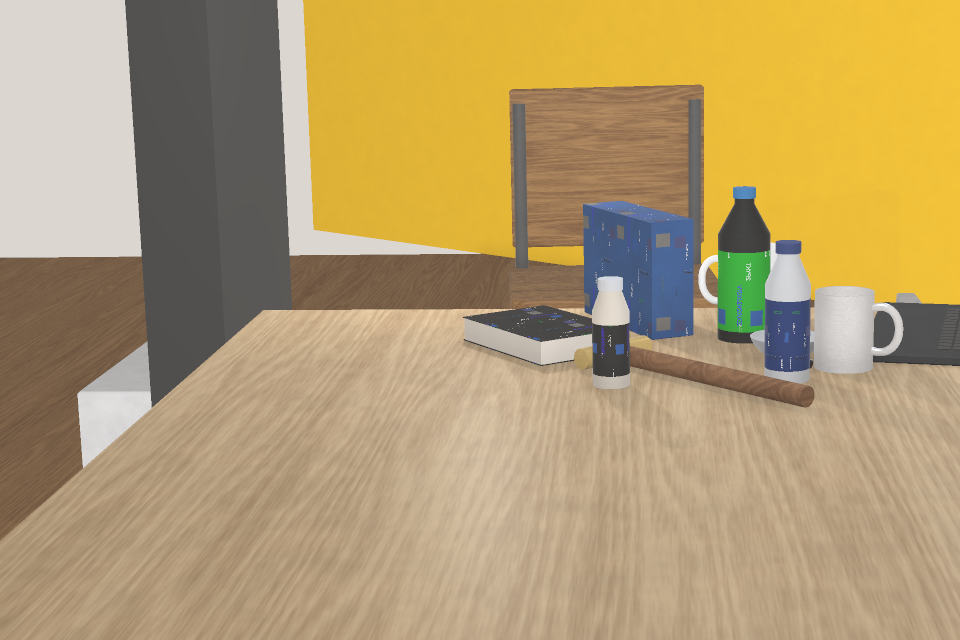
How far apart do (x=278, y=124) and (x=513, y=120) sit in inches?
20.04

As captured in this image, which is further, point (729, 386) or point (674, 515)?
point (729, 386)

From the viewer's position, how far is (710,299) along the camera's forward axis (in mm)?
2405

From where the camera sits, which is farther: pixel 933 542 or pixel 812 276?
pixel 812 276

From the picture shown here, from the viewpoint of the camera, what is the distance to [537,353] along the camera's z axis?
2154mm

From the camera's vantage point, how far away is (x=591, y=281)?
8.013 feet

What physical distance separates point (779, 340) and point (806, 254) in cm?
374.3

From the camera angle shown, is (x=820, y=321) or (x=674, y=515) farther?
(x=820, y=321)

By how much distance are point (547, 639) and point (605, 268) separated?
1.171 meters

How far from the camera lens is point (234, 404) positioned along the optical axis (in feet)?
6.545

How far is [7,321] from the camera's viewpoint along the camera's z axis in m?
5.675

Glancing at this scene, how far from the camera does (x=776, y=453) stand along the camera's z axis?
68.47 inches

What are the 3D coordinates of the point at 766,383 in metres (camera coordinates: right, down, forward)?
(0.326, 0.072, 1.943)

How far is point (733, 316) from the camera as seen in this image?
88.33 inches

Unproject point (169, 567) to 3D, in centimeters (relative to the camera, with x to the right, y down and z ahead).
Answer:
(-26.4, 21.0, 144.9)

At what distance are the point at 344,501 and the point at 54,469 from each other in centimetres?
248.2

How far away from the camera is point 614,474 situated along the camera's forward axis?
1.681 metres
